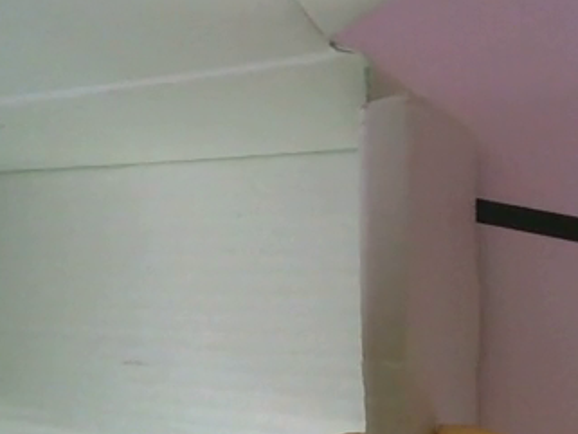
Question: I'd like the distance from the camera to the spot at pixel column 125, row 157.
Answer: ~152 mm

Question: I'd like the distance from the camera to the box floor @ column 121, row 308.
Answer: ~155 mm

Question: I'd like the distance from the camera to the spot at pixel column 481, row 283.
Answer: ~118 mm

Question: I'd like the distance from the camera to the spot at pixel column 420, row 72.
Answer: ~124 mm

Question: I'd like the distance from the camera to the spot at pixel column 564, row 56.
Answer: ~112 mm

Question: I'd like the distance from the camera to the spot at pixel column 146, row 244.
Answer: ~153 mm

